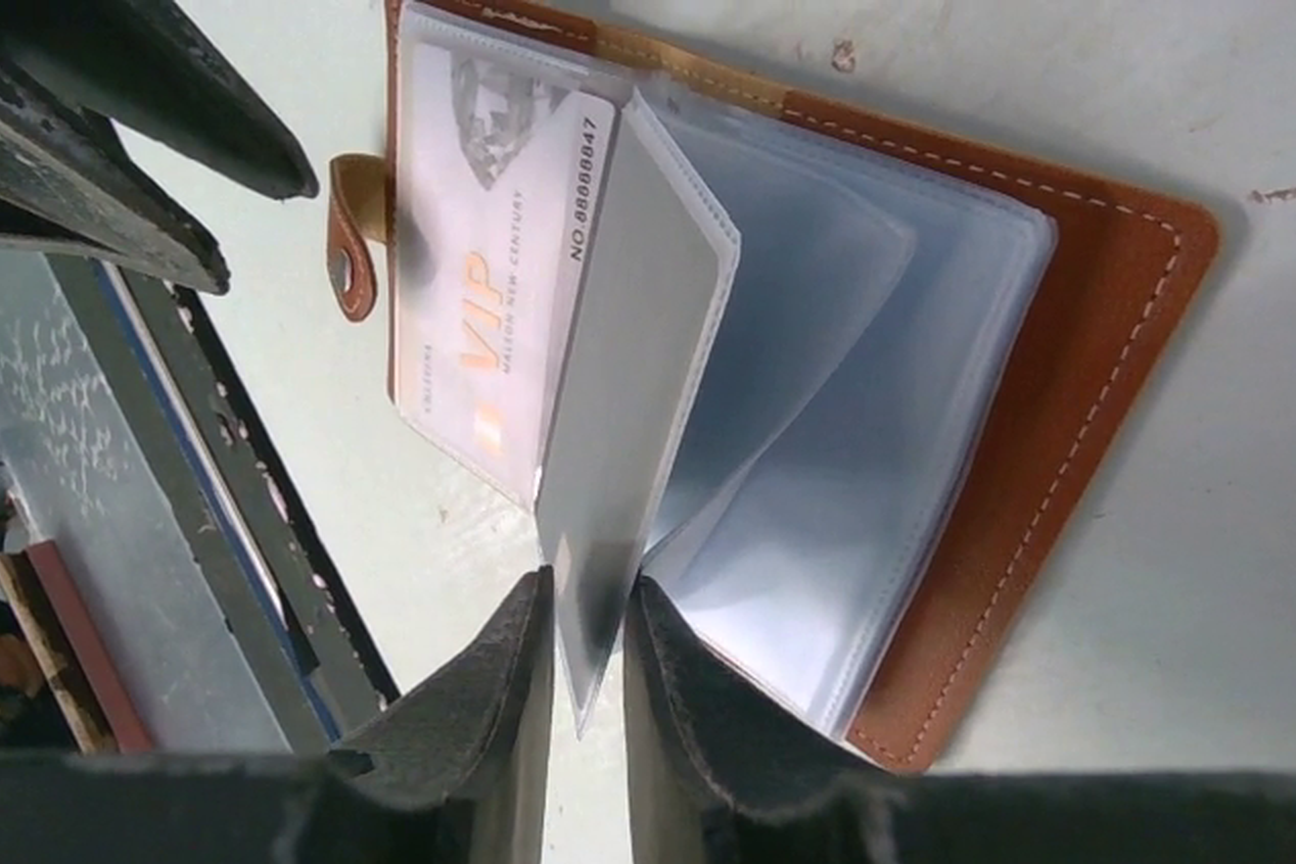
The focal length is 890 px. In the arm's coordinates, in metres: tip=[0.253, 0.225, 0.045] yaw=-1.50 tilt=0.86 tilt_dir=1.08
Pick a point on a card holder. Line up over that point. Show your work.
Card holder: pixel (736, 474)
Where the gripper would land: (674, 541)
Offset right in the image ≈ 0.013 m
Offset up in the image ≈ 0.018 m
Image right, in the arm's axes = (cos(yaw), sin(yaw)) = (cos(-1.50), sin(-1.50)) = (0.071, -0.997)
Image up, in the arm's axes = (-sin(yaw), cos(yaw)) = (0.997, 0.071)
Move = offset right × image right + offset up × image up = 0.013 × (0.071, -0.997) + 0.018 × (0.997, 0.071) = (0.019, -0.012) m
Goal = tip + move = (0.253, 0.225) + (0.019, -0.012) = (0.272, 0.213) m
Length of the move = √(0.019² + (-0.012)²) = 0.022 m
Lined up already (within 0.02 m)? 0.022 ≥ 0.02, so no
